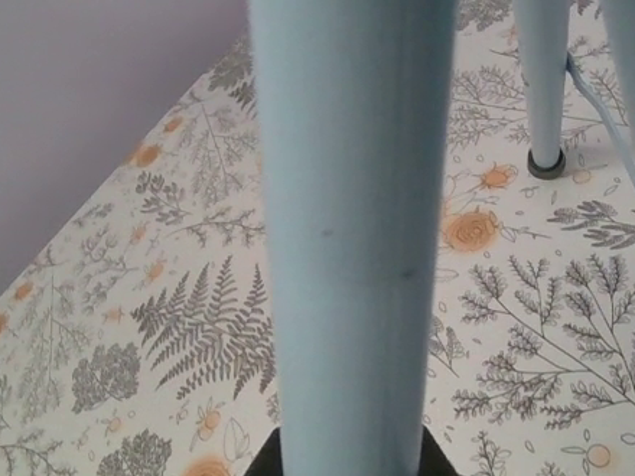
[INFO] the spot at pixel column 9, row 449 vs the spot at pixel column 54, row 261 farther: The spot at pixel column 54, row 261
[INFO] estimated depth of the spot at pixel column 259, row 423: 34.0 centimeters
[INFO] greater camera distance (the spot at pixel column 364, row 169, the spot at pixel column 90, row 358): The spot at pixel column 90, row 358
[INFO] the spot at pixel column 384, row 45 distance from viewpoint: 4.6 centimeters
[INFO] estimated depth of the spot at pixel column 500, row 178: 35.3 centimeters
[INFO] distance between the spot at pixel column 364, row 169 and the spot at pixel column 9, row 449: 47.2 centimeters
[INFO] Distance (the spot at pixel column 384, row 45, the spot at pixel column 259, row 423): 31.8 centimeters
